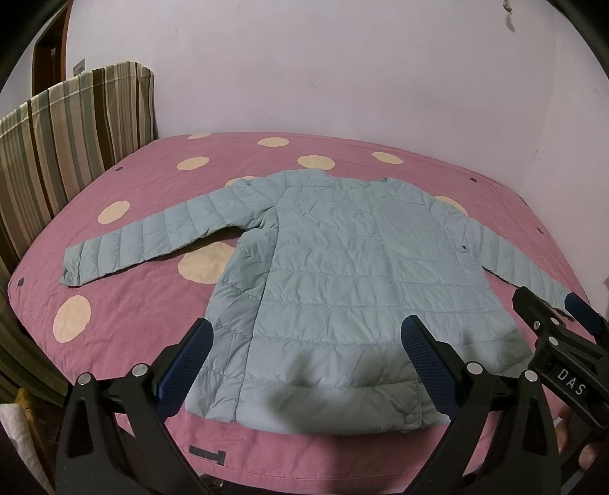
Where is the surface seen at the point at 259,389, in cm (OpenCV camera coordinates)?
(-4.8, 13.3, 20.2)

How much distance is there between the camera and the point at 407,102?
707 mm

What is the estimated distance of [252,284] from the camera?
293 mm

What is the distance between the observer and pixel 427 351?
8.1cm

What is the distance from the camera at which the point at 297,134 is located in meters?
0.837

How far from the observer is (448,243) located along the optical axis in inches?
15.91

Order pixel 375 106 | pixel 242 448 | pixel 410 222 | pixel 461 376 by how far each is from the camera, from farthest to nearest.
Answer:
pixel 375 106
pixel 410 222
pixel 242 448
pixel 461 376

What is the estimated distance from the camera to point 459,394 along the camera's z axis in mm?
56

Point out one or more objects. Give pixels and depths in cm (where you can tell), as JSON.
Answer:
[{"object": "striped cushion", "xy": [56, 160]}, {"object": "pink cover", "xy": [144, 304], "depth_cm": 27.7}, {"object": "pale blue-green quilted jacket", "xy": [342, 273], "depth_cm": 32.2}, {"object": "pale wall", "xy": [305, 67], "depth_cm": 68.0}]

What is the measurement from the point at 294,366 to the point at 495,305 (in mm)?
333

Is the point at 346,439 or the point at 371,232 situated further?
the point at 371,232

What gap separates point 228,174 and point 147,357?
1.623 ft

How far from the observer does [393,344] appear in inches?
9.58

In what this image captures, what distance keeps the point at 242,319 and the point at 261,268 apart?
0.081 m

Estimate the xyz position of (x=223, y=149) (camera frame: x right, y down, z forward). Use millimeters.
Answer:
(-293, -370, 722)

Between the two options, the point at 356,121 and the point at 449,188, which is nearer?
the point at 449,188

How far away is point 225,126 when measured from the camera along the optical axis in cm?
87.9

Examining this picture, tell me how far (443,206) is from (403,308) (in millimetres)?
366
